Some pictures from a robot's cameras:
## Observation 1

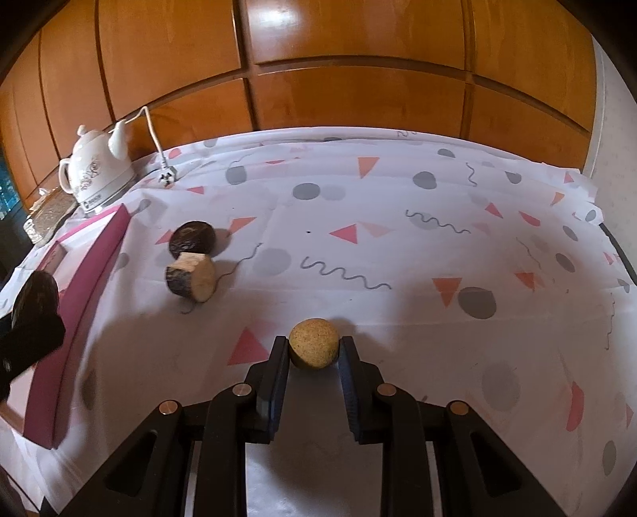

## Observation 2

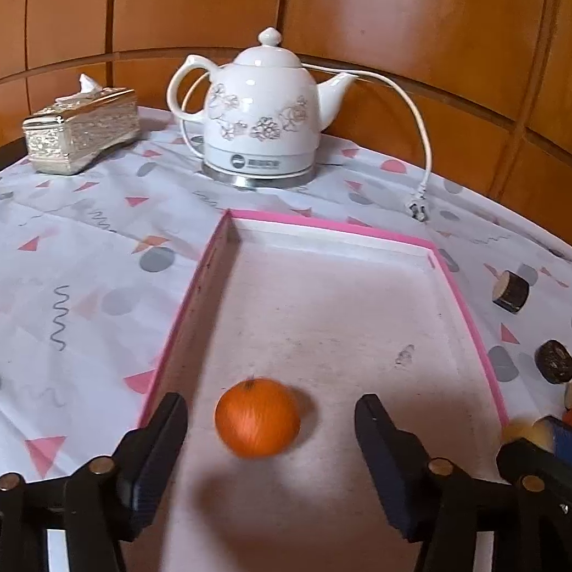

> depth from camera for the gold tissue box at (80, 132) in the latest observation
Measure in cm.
roughly 37.7 centimeters
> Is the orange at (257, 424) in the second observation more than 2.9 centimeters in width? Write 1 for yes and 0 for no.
1
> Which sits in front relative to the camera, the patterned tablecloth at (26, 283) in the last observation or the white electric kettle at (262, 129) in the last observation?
the patterned tablecloth
